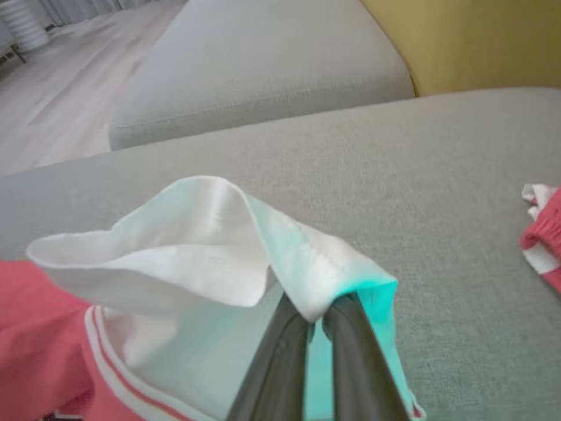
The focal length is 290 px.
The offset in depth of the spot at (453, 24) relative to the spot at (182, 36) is -0.33 meters.
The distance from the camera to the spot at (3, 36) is 2.32 meters.
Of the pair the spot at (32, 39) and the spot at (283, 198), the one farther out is the spot at (32, 39).
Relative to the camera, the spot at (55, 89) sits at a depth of 1.88 meters.
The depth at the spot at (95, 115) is 1.48 meters.
